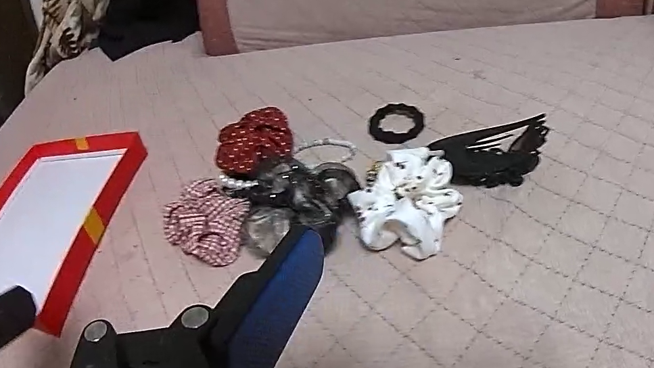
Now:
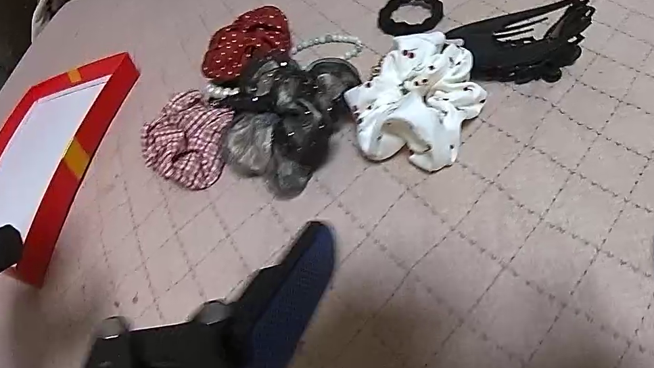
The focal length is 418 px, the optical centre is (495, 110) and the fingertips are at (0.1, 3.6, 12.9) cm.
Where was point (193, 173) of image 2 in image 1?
[215, 252]
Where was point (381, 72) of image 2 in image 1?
[377, 179]
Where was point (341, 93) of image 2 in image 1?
[344, 194]
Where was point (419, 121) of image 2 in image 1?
[411, 221]
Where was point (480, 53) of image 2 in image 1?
[457, 162]
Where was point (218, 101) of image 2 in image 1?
[233, 191]
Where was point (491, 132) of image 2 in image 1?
[466, 229]
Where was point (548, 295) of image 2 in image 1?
[513, 351]
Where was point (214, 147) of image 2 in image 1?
[233, 231]
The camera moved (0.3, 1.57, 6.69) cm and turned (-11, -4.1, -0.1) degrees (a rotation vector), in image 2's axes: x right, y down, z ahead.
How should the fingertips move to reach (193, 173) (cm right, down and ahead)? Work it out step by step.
In image 1: (215, 252)
Lens distortion: large, but it has little effect on this depth
With the camera's turn undone = (215, 252) rotated by (11, 4.1, 0.1) degrees = (267, 163)
Parallax in x = 267 − 193 = 74 px
Pixels from centre = 267 − 495 = -228 px
Depth = (focal length × move right − pixels from centre × move ahead) / parallax = (418 × 0.3 − (-228) × 6.69) / 74 = (125.4 − (-1525.32)) / 74 = 1650.72 / 74 = 22.3 cm
Right of the camera ≈ -20.2 cm
Down from the camera ≈ 4.2 cm
Offset = (right, down, depth) − fingertips = (-20.2, 4.2, 22.3) − (0.1, 3.6, 12.9) = (-20.3, 0.6, 9.4) cm
Between the fingers? no
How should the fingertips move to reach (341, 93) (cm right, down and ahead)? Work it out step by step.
In image 1: (344, 194)
Lens distortion: too large to triangulate
Depth ≈ 24.5 cm
Right of the camera ≈ -9.5 cm
Down from the camera ≈ -1.1 cm
Offset = (right, down, depth) − fingertips = (-9.5, -1.1, 24.5) − (0.1, 3.6, 12.9) = (-9.6, -4.7, 11.6) cm
Between the fingers? no
